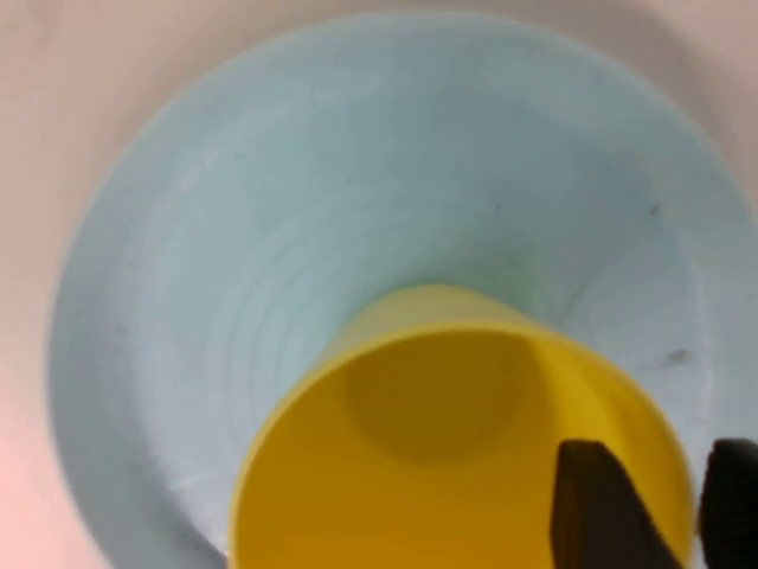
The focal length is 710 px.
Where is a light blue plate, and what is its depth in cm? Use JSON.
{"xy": [367, 157], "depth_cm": 19.9}
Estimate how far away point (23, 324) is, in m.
0.21
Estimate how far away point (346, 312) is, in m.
0.21
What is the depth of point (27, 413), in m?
0.22
